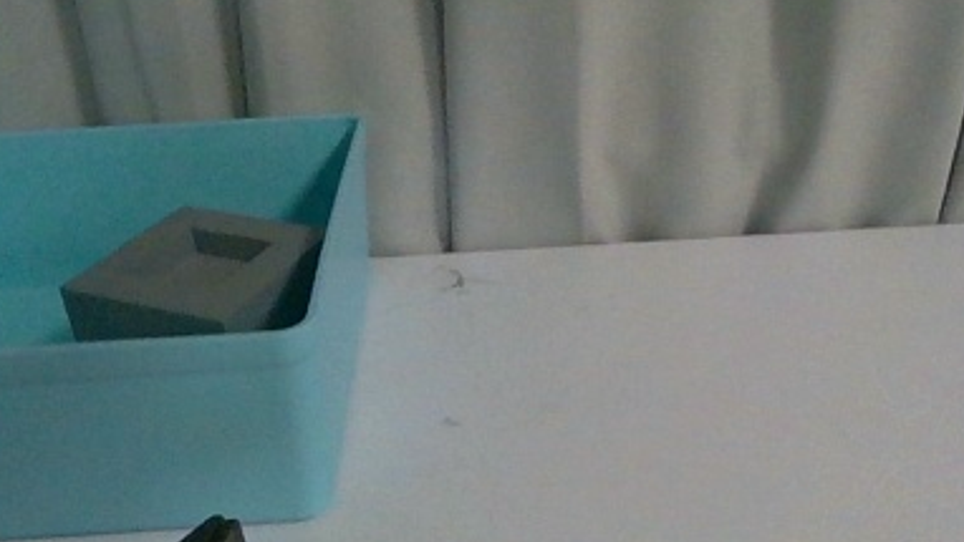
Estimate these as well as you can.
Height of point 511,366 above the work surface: 0.0 cm.
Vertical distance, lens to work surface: 31.0 cm.
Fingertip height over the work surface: 23.9 cm.
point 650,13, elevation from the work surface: 15.1 cm.
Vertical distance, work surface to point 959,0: 15.7 cm.
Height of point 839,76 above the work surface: 11.1 cm.
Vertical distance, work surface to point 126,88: 12.3 cm.
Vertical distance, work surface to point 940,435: 0.0 cm.
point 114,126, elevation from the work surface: 10.5 cm.
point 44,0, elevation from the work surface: 17.4 cm.
